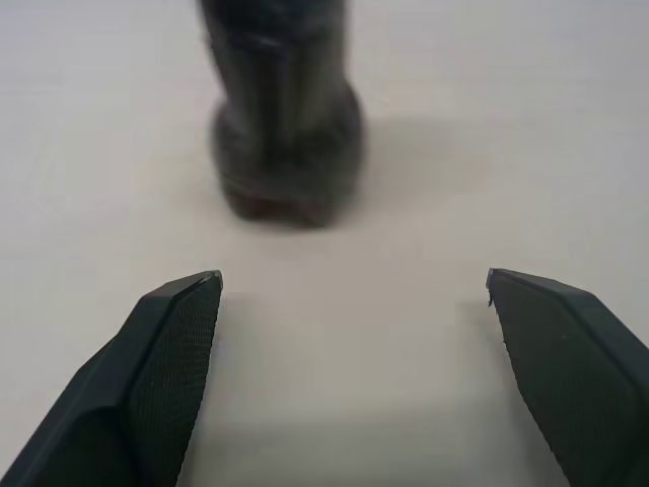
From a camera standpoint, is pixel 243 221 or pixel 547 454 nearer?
pixel 547 454

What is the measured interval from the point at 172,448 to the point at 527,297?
74mm

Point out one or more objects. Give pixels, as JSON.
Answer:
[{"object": "bottle", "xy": [289, 131]}]

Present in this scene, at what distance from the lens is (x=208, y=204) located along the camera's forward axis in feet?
0.427

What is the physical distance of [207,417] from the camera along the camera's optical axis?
3.49 inches

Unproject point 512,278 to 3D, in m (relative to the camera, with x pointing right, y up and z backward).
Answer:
(0.042, -0.007, -0.089)

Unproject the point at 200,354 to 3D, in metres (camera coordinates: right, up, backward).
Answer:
(-0.026, -0.023, -0.083)

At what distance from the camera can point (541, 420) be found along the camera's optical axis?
78mm

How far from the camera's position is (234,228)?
4.95 inches

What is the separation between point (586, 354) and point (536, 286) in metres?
0.017

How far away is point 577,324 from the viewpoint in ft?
0.222

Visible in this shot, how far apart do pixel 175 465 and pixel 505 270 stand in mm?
80

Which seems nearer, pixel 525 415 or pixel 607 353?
pixel 607 353

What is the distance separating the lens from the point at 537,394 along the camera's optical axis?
79 mm

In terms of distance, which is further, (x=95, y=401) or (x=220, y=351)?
(x=220, y=351)

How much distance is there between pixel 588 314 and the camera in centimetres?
6.8

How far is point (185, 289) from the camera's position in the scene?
80mm
